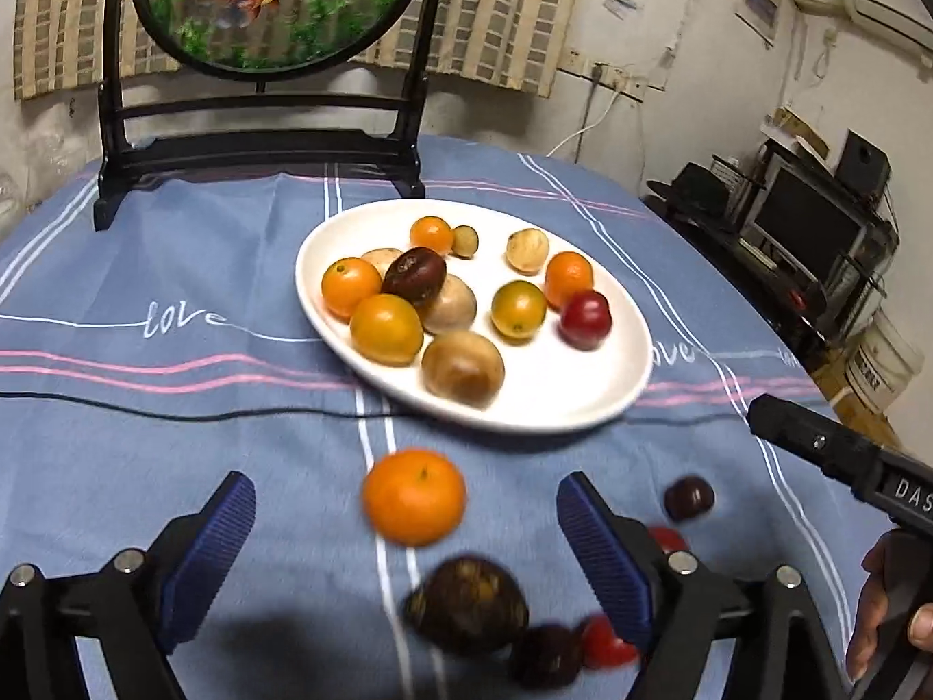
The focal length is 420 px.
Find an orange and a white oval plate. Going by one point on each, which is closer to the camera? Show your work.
Orange: at (413, 496), depth ≈ 16.2 cm
White oval plate: at (541, 398), depth ≈ 24.6 cm
Comparison: 16.2 < 24.6
Answer: orange
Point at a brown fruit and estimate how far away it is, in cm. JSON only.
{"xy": [465, 603], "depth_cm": 13.8}
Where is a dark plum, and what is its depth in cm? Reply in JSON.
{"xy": [544, 655], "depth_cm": 12.5}
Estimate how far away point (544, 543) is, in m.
0.182
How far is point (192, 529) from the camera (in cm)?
7.9
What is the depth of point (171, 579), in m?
0.064
